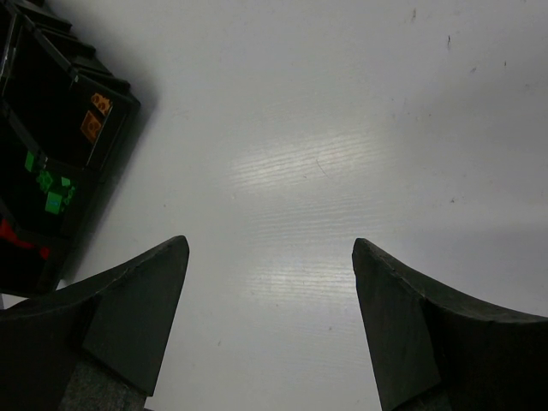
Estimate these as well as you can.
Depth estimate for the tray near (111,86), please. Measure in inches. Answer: 15.7 inches.
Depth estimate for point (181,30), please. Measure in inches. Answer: 15.1 inches.
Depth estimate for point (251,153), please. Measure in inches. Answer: 13.8 inches.
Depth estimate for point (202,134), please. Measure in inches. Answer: 15.0 inches.
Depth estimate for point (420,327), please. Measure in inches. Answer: 3.0 inches.
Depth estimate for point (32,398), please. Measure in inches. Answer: 2.5 inches.
